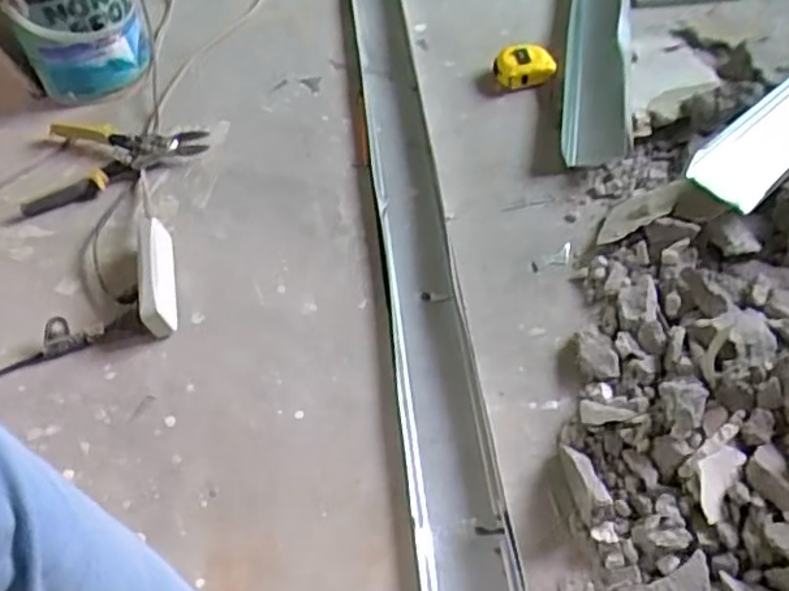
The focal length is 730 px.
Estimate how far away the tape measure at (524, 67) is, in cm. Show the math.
Edges: (492, 67), (557, 67)
Real size ≈ 8.9 cm
Size in the image = 557 - 492 = 65 px
Distance = focal length × real size / size in the image = 730 × 8.9 / 65 = 100.0 cm
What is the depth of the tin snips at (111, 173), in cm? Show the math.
Edges: (22, 203), (207, 149)
Real size ≈ 25.0 cm
Size in the image = √((207 - 22)² + (203 - 149)²) = 193 px
Distance = focal length × real size / size in the image = 730 × 25.0 / 193 = 94.6 cm
